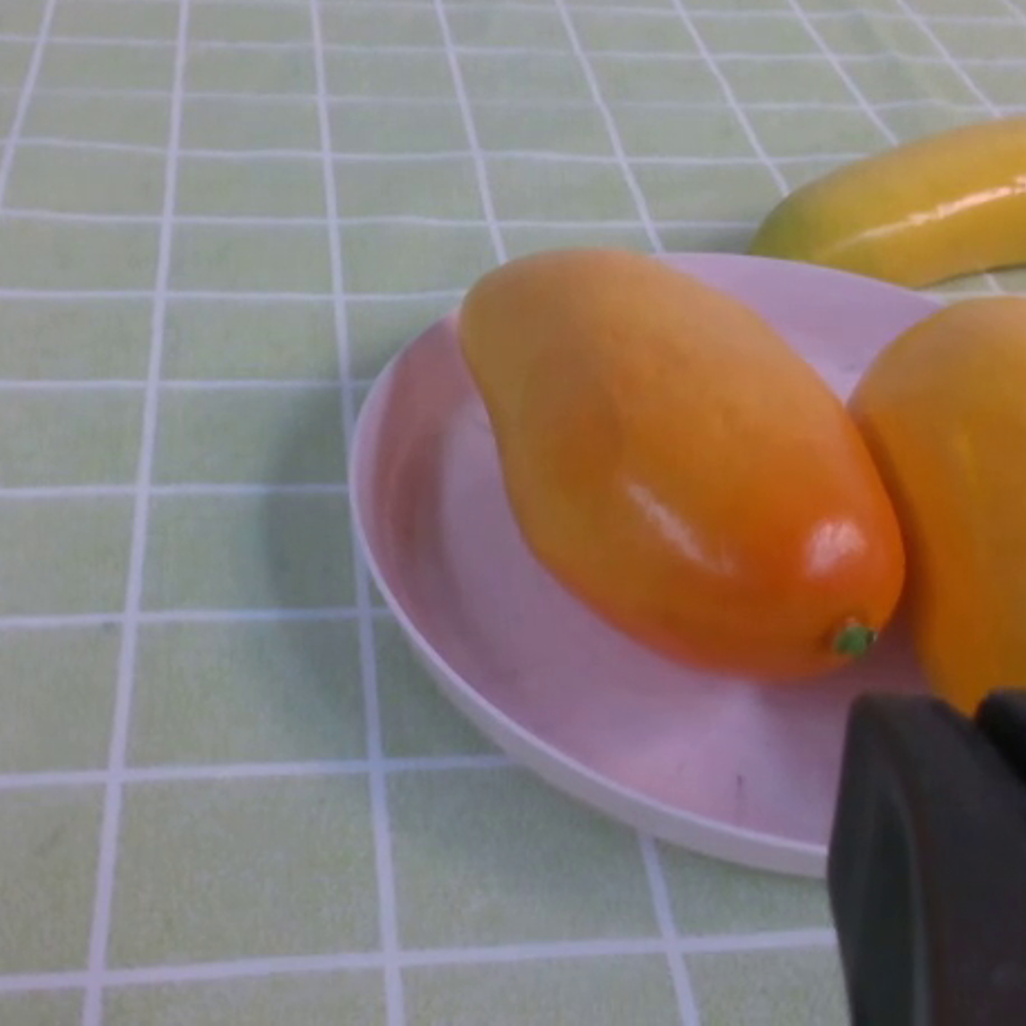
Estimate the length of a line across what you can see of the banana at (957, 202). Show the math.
Real size ≈ 4.3 cm
Endpoints: (953, 130), (961, 273)
Apparent size = √((961 - 953)² + (273 - 130)²) = 143 px
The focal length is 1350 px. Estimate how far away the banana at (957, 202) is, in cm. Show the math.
Depth = focal length × real size / apparent size = 1350 × 4.3 / 143 = 40.6 cm
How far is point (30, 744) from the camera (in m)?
0.259
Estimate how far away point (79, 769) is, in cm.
25.5
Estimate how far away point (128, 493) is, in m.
0.313
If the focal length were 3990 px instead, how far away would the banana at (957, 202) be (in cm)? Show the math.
Depth = focal length × real size / apparent size = 3990 × 4.3 / 143 = 120.0 cm
